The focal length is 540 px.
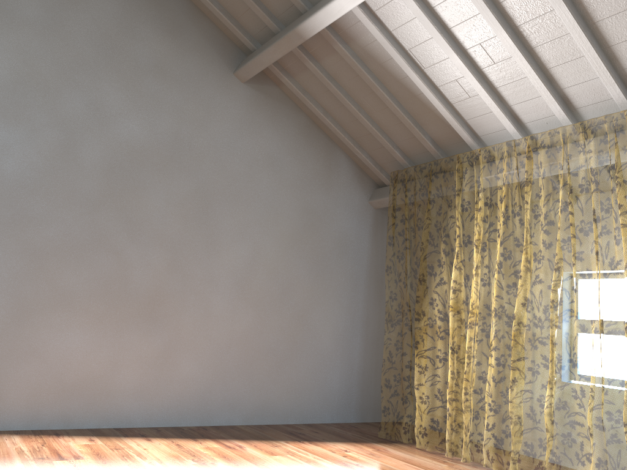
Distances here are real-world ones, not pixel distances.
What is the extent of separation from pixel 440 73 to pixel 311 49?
3.88 ft

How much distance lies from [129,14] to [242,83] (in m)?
1.15

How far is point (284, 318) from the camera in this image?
5.29 m

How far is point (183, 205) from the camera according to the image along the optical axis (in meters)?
4.80

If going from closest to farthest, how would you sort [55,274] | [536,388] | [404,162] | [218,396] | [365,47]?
[55,274] < [365,47] < [218,396] < [404,162] < [536,388]

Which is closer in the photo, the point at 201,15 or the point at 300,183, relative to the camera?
the point at 201,15

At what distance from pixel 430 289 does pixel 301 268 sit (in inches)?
411

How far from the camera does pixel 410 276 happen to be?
46.8 feet

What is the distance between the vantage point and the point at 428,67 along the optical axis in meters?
4.35

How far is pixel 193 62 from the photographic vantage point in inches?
196

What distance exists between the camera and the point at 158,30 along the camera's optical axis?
15.8ft

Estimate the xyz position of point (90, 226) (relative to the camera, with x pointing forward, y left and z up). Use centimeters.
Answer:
(434, 178, 7)

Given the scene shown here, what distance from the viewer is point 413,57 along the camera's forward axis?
14.3 feet

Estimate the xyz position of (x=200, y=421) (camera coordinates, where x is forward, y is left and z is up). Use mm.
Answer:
(4716, 981, -1619)

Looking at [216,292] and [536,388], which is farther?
[536,388]

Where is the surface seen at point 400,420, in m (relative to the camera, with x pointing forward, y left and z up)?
(14.68, -2.34, -5.02)

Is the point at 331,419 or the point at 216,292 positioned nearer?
the point at 216,292

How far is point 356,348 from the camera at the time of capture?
18.9 feet

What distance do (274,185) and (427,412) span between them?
10817mm

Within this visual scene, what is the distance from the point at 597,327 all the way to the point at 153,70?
9945mm

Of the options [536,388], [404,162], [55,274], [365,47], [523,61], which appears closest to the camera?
[523,61]

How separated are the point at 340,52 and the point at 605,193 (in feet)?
30.9

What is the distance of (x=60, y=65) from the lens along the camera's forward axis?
4317 mm
